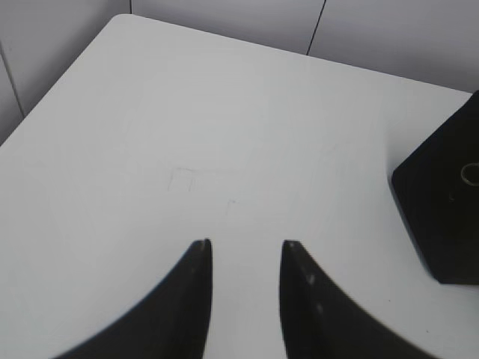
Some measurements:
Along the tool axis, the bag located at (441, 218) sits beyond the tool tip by 8.9 in.
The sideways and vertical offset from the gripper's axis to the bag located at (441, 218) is 7.6 in to the right and 4.0 in down.
